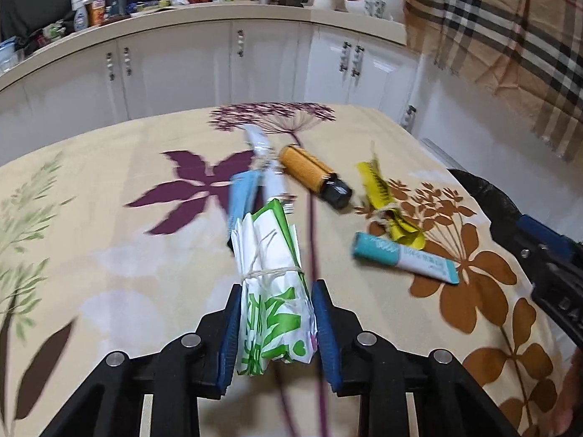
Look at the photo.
Horizontally in the photo, is the path from the yellow wrapper to the green-and-white packet to the right or to the left?
A: left
B: right
A

Depth from the camera, the yellow wrapper as reference: is the green-and-white packet closer or farther?
A: closer
B: farther
A

Would getting the black cap @ column 336, row 193 to the green-and-white packet involve moving it closer to the camera or farther from the camera?
A: farther
B: closer
B

Is the width of the black cap @ column 336, row 193 under 1.1 cm?
A: No
B: Yes
A

Determine whether the green-and-white packet is down or up from the black cap @ column 336, row 193 in the image.
A: down
B: up
A

